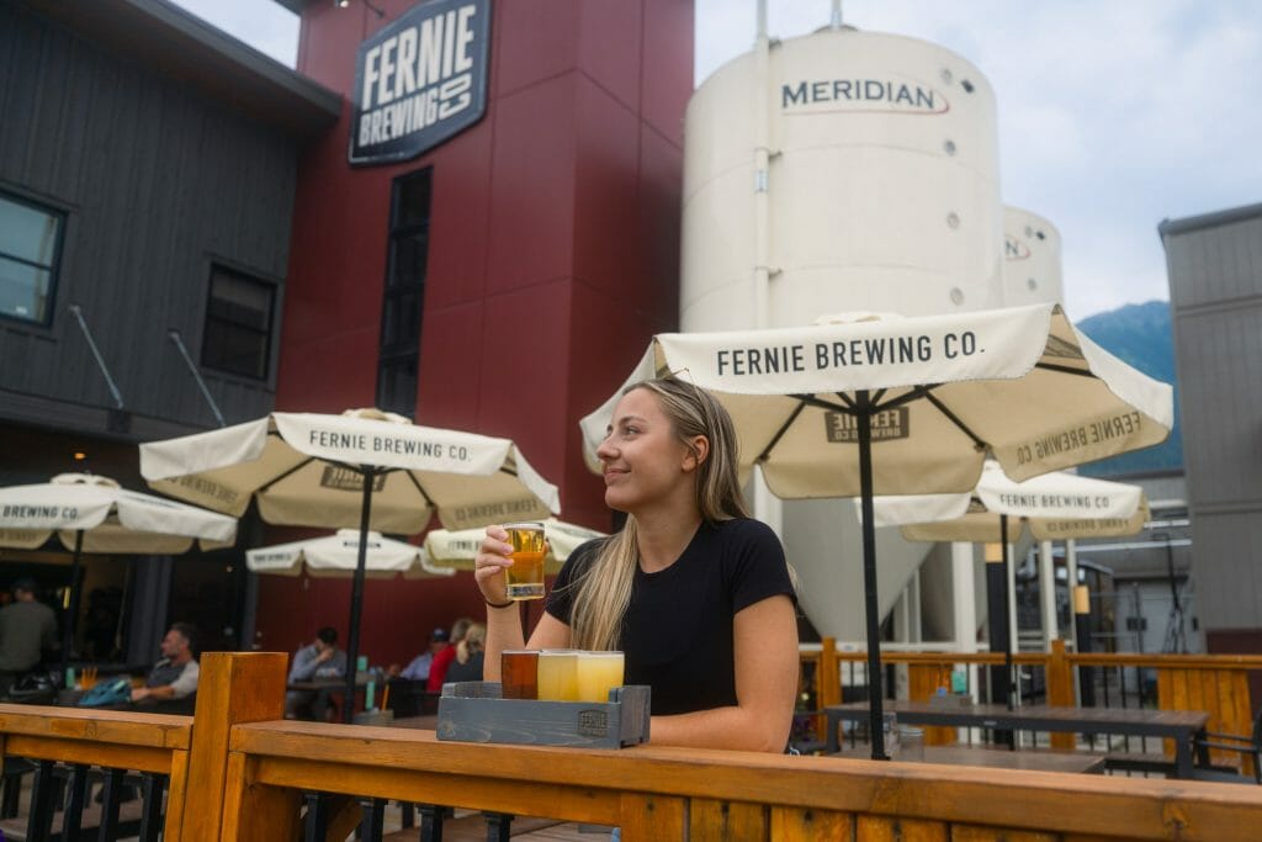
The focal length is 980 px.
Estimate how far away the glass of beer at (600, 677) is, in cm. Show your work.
Edge pixels: (600, 651), (600, 702)
True size ≈ 8.4 cm
Size in the image = 702 - 651 = 51 px
Distance = focal length * true size / size in the image = 980 * 8.4 / 51 = 161.4 cm
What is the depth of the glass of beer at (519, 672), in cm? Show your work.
Edge pixels: (519, 651), (519, 699)
True size ≈ 8.2 cm
Size in the image = 699 - 651 = 48 px
Distance = focal length * true size / size in the image = 980 * 8.2 / 48 = 167.4 cm
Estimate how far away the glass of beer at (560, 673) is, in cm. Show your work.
Edge pixels: (557, 651), (557, 701)
True size ≈ 8.4 cm
Size in the image = 701 - 651 = 50 px
Distance = focal length * true size / size in the image = 980 * 8.4 / 50 = 164.6 cm
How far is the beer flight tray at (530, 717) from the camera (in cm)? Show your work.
Edge pixels: (437, 713), (650, 717)
True size ≈ 33.8 cm
Size in the image = sqrt((650 - 437)^2 + (717 - 713)^2) = 213 px
Distance = focal length * true size / size in the image = 980 * 33.8 / 213 = 155.5 cm
